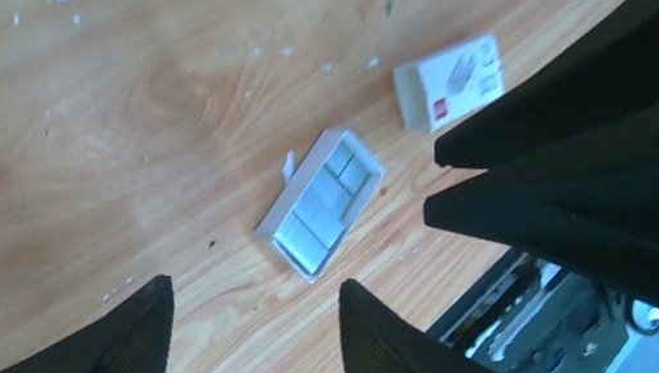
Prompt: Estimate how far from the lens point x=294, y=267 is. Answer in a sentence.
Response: It's 8.6 in away.

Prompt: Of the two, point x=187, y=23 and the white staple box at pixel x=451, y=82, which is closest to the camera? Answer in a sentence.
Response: The nearer one is point x=187, y=23.

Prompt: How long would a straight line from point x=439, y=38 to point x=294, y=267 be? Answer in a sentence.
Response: The distance is about 5.4 in.

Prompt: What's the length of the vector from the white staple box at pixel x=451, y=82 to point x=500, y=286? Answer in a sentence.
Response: I get 5.4 in.

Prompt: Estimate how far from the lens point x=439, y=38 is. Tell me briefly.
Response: 11.0 in or so.

